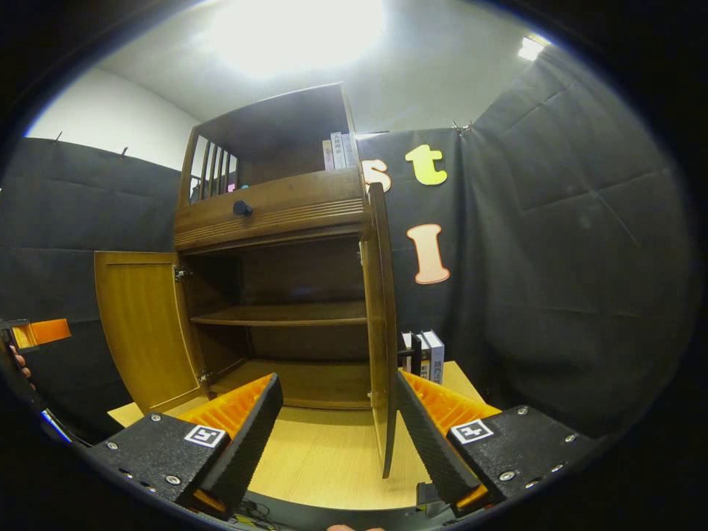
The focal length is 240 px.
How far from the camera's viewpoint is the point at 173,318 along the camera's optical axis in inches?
18.78

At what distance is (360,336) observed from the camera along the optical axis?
81.6 centimetres

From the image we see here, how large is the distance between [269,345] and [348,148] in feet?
2.92

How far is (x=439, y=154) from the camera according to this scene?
112.4cm

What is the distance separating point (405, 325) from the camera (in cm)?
105.3

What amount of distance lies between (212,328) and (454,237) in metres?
1.09

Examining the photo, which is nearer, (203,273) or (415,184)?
(203,273)

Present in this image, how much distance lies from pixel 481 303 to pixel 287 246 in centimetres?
87.9

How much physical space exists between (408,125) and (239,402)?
1.60 m

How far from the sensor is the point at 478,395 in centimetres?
55.6

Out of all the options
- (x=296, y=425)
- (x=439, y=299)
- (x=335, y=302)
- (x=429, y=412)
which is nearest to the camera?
(x=429, y=412)

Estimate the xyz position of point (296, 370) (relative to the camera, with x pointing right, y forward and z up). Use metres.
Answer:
(-0.194, 0.726, -0.415)

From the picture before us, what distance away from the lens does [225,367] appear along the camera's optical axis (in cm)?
65.6

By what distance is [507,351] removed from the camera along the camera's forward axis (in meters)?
0.74

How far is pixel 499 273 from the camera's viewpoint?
0.85 m

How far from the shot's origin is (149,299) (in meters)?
0.40

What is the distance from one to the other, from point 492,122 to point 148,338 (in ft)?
5.25

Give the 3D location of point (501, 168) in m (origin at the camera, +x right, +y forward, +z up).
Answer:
(0.664, 0.816, 0.490)

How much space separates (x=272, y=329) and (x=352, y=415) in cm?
49.1

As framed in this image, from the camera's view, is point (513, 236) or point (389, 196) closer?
point (513, 236)

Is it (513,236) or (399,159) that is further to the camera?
(399,159)

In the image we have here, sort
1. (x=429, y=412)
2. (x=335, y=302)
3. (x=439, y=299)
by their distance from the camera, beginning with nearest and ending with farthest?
1. (x=429, y=412)
2. (x=335, y=302)
3. (x=439, y=299)

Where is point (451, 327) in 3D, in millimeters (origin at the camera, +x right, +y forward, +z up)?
(463, 1004, -322)
